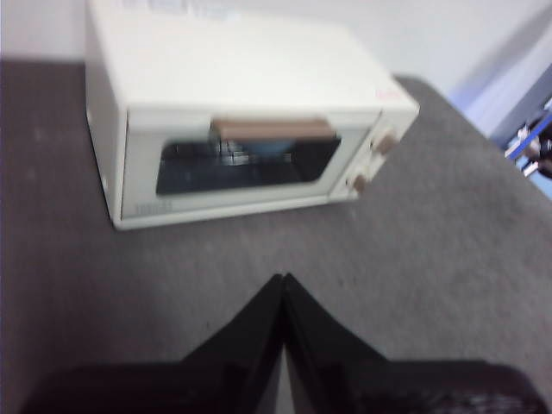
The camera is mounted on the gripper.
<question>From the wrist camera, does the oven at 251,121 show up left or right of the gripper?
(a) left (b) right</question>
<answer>a</answer>
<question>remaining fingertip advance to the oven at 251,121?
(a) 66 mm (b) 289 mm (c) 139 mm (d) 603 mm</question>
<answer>b</answer>
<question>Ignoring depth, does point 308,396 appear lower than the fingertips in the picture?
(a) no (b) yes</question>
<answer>b</answer>
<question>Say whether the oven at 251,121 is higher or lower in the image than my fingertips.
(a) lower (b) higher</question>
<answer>b</answer>
